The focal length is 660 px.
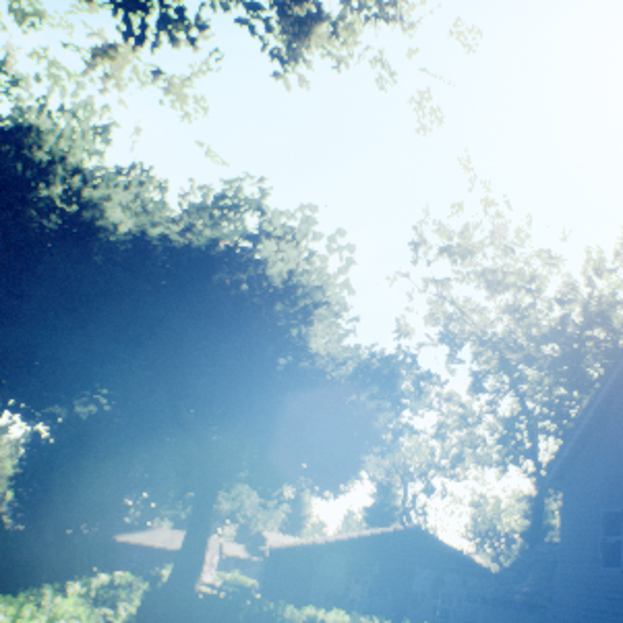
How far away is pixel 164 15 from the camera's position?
913cm

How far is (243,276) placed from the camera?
40.2m

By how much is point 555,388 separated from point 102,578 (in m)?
28.5

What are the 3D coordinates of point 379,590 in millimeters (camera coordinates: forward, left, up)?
(34434, -3779, -15060)

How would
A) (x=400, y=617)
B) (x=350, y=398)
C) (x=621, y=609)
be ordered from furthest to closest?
(x=350, y=398) > (x=400, y=617) > (x=621, y=609)

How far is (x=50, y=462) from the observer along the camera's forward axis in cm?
3002

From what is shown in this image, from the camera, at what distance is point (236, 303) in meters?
36.8

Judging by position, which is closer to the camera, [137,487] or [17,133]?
[17,133]

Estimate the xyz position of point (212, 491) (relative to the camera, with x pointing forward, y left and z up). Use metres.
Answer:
(44.26, 6.21, -11.96)

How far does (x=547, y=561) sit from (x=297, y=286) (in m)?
23.3

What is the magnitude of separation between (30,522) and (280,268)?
2013 cm

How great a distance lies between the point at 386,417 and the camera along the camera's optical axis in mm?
37400

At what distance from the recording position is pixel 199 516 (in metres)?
43.8

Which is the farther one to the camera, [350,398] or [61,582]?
[350,398]

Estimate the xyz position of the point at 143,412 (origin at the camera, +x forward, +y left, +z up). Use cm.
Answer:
(4304, 1008, -649)

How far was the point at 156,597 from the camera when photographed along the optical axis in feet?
91.8

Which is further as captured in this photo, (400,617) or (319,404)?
(319,404)

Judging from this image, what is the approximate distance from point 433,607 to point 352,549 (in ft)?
18.1

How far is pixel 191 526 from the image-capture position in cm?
4380

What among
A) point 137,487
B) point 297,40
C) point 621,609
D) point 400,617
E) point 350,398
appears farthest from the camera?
point 137,487

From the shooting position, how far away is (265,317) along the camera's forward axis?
38.1 metres

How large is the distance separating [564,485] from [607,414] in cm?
267

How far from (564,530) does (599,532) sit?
1754mm
